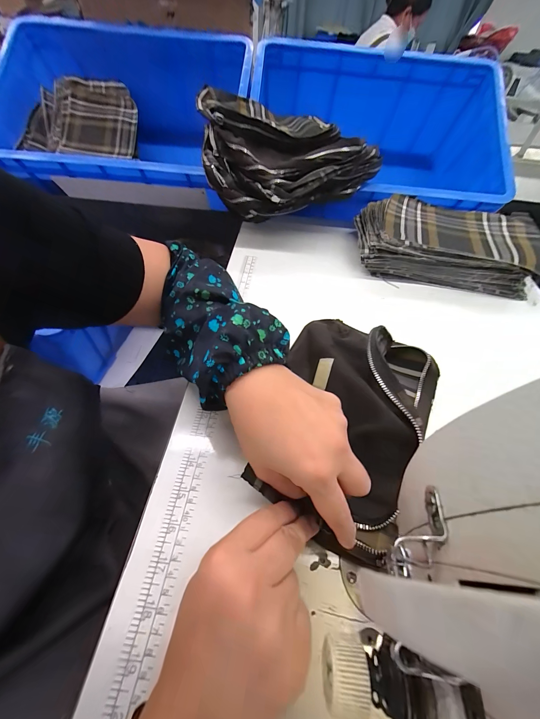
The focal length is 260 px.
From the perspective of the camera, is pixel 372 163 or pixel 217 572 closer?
pixel 217 572

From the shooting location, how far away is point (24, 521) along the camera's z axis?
0.731 ft

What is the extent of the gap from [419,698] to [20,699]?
0.453 meters

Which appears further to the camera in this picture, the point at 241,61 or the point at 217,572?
the point at 241,61

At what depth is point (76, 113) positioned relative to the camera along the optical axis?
579mm

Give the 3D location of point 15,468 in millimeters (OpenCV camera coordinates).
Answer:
(-215, 92, 219)

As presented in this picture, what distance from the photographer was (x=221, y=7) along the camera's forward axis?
0.609 meters

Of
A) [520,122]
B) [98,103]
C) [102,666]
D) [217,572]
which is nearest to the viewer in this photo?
[217,572]

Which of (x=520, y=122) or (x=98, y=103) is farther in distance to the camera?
(x=520, y=122)

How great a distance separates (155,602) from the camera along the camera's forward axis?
0.189 metres

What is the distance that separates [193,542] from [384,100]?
0.978 meters

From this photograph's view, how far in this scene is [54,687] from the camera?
29.3 centimetres

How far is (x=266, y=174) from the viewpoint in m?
0.410

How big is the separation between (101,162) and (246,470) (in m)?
0.613

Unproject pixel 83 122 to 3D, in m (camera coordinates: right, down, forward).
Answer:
(-0.418, -0.531, 0.582)

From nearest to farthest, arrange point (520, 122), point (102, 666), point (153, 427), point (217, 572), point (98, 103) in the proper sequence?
point (217, 572) → point (102, 666) → point (153, 427) → point (98, 103) → point (520, 122)

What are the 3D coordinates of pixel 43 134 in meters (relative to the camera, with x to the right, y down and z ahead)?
(-0.505, -0.501, 0.578)

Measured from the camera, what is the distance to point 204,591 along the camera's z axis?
0.144m

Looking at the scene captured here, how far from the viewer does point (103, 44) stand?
59.0cm

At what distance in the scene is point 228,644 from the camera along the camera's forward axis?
13.1 cm

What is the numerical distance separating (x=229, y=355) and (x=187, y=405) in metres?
0.115

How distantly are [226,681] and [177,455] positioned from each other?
156mm

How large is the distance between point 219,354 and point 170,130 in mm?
821
